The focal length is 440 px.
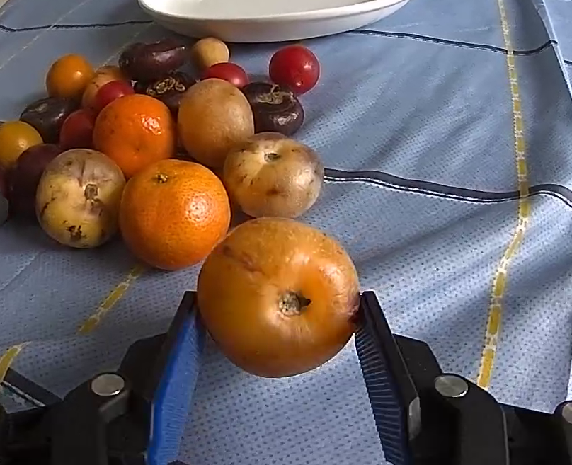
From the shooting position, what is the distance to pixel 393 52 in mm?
291

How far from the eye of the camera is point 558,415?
0.066 meters

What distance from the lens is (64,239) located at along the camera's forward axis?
17.8 centimetres

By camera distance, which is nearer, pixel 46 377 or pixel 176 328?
pixel 176 328

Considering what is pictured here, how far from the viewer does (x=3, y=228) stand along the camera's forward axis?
0.679 ft

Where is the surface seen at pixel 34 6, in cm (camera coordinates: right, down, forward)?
(-35.5, -30.9, 47.5)

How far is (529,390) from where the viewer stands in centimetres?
13.2

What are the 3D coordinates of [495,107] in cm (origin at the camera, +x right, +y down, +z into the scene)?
(13.2, -7.5, 24.2)

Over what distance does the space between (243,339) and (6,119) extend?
30.8 cm

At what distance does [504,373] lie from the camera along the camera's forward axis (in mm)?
138

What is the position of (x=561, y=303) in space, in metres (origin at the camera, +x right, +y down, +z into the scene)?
(0.110, 0.031, 0.149)

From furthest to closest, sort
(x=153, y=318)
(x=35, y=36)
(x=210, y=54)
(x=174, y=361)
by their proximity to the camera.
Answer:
(x=35, y=36), (x=210, y=54), (x=153, y=318), (x=174, y=361)

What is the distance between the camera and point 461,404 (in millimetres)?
71

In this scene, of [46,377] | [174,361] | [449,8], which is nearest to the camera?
[174,361]

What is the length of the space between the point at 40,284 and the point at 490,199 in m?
0.218

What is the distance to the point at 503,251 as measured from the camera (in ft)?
0.558

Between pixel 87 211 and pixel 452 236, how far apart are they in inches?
6.26

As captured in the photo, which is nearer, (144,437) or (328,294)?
(144,437)

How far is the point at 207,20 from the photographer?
26.8 cm

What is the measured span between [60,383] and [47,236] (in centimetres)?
9.7

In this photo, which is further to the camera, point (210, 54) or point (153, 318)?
point (210, 54)

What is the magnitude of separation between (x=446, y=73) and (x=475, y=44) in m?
0.060

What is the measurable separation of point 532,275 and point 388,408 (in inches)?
4.61
